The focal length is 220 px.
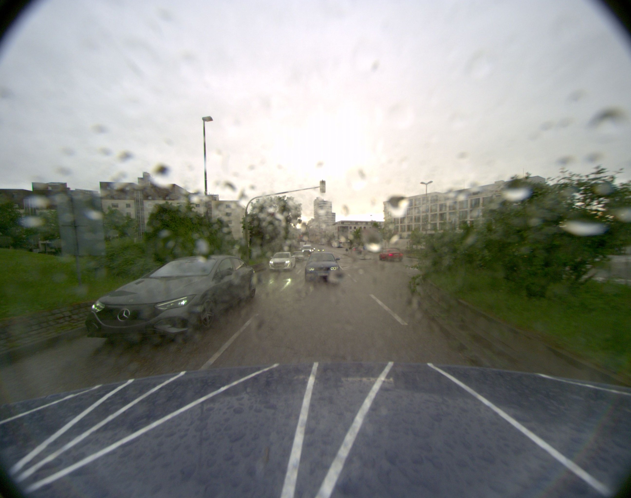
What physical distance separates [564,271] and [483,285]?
2578 mm

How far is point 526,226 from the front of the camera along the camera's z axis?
3422mm

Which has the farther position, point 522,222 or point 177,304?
point 177,304

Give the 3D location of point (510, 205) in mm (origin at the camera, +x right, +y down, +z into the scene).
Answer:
(3425, -809, 3925)

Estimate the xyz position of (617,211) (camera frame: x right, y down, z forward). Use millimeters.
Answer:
(4329, -582, 3192)

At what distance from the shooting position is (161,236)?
31.8ft

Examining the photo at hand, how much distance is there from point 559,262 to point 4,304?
35.9ft

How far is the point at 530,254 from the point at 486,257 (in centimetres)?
75

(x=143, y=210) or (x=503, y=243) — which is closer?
(x=503, y=243)

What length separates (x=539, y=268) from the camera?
344 centimetres

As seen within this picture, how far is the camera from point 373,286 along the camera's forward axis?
9660 millimetres

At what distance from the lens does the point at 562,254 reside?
10.8 feet

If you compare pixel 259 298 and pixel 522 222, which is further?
pixel 259 298

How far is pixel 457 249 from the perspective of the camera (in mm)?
6735

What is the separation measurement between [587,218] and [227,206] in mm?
82241

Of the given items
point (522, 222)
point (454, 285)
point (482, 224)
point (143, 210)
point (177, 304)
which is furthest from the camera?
point (143, 210)

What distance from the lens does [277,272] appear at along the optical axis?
660 inches

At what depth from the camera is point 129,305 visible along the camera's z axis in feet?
12.4

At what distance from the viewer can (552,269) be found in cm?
344

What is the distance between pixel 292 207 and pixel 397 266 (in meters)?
19.7

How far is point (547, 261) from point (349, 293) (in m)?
5.51

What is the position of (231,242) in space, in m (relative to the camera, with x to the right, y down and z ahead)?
(-7.49, -0.80, 19.54)

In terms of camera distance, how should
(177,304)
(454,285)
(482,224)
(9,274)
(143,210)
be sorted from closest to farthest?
(177,304) → (482,224) → (454,285) → (9,274) → (143,210)
